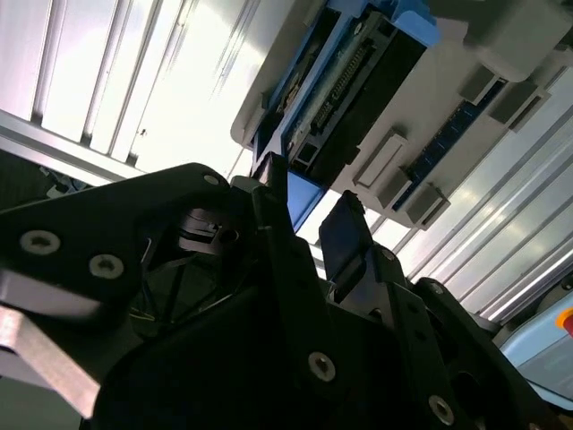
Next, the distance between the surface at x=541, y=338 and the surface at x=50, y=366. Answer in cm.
50.0
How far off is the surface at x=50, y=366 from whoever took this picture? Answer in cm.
6.3
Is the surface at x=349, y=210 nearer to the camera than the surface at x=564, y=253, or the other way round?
surface at x=349, y=210
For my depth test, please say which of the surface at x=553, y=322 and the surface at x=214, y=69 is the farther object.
surface at x=553, y=322
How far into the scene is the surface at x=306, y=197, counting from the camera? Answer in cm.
15.8
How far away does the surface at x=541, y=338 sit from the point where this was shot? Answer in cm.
40.9
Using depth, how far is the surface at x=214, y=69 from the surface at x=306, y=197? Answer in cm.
17.3
